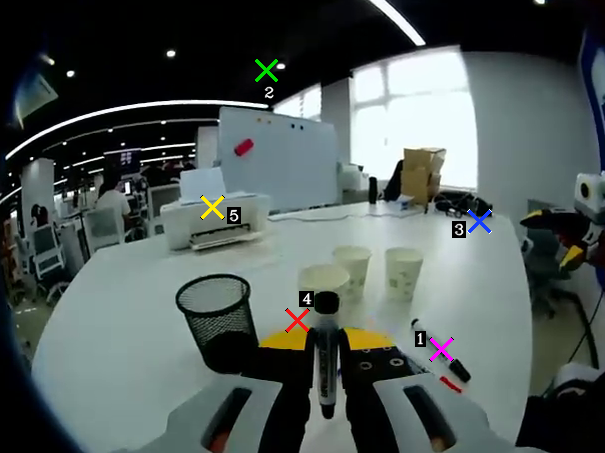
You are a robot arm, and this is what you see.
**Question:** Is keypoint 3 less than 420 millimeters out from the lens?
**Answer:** No.

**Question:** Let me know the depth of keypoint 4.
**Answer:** 307 millimeters.

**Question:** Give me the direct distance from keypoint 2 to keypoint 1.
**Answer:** 4059 millimeters.

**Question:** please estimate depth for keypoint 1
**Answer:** 191 millimeters.

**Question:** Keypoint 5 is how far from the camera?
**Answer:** 684 millimeters.

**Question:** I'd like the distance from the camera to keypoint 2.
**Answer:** 2919 millimeters.

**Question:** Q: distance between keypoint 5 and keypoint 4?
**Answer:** 528 millimeters.

